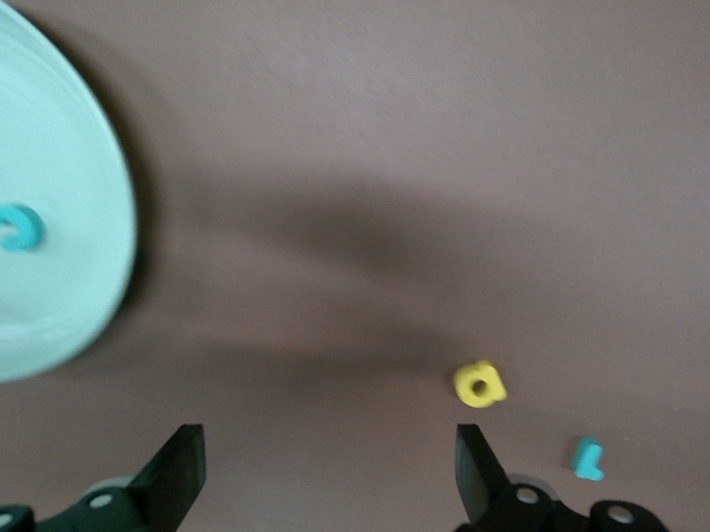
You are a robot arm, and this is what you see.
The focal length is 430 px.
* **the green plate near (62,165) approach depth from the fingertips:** 60 millimetres
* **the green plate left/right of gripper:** Left
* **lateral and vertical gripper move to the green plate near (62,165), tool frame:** Left 139 millimetres, up 110 millimetres
